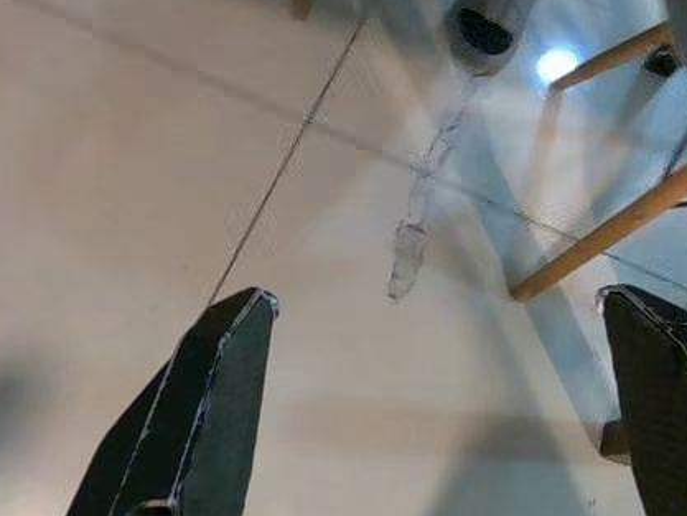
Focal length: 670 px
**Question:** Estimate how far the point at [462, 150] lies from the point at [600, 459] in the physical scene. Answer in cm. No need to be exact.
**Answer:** Close to 45 cm.

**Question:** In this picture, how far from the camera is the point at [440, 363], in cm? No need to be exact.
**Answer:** Somewhere near 85 cm.

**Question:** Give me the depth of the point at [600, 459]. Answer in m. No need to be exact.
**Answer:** The depth is 0.82 m.

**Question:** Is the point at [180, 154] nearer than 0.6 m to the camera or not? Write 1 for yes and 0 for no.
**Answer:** 0

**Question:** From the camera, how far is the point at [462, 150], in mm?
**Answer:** 955 mm or so.

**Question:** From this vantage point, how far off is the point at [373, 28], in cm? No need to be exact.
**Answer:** 102 cm.

